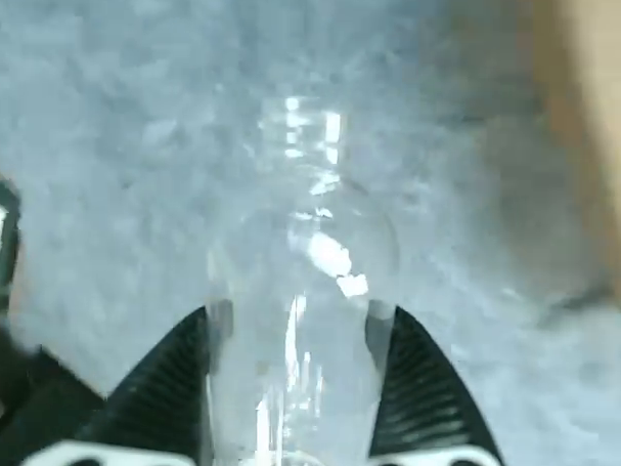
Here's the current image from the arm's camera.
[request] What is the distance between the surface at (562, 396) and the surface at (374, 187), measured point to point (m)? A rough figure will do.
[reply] 0.14 m
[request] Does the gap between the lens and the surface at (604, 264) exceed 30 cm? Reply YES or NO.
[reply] NO
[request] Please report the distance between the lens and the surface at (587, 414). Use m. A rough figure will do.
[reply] It's about 0.21 m away.
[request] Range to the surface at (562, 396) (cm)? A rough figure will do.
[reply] About 21 cm from the camera.
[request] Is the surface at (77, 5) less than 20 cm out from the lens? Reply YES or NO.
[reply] YES
